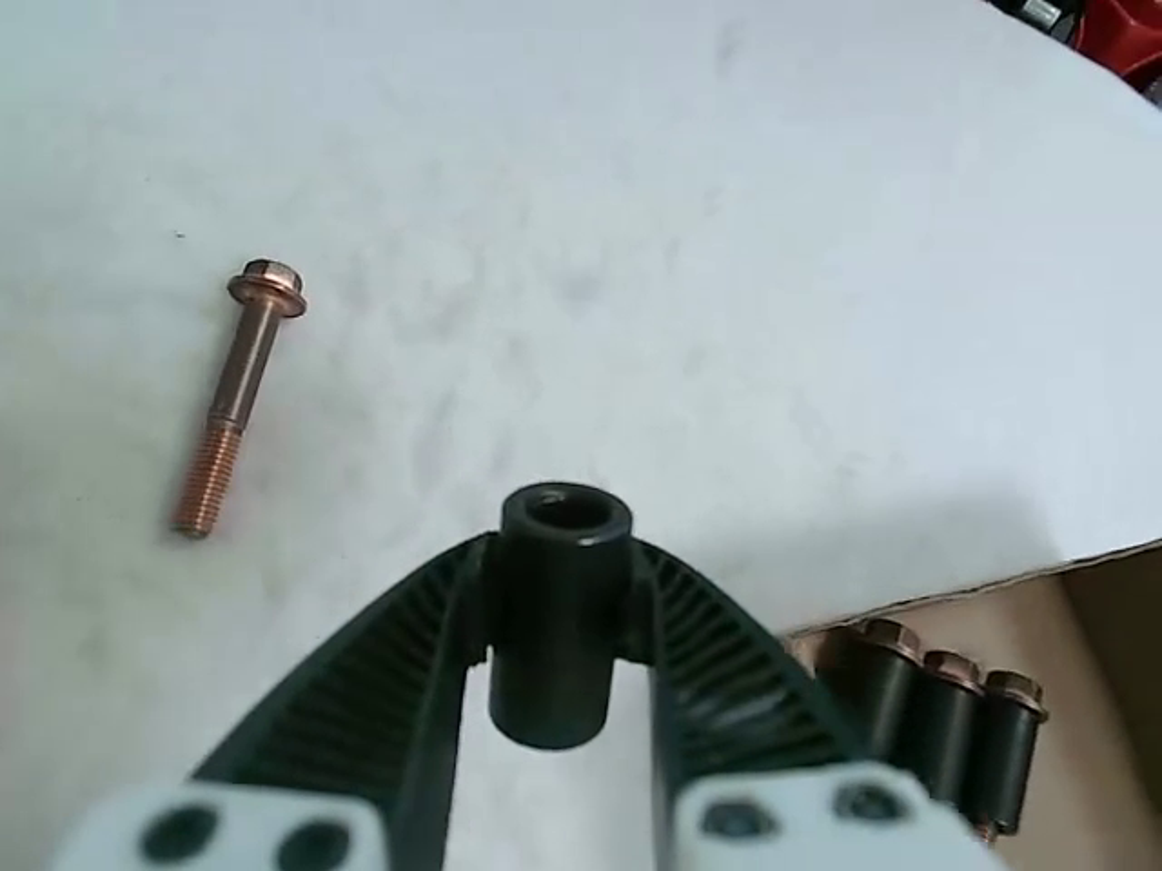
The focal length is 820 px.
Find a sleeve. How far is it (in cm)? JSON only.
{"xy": [554, 626], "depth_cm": 12.2}
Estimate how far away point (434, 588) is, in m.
0.12
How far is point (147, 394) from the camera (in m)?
0.21
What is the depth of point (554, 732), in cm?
12.9
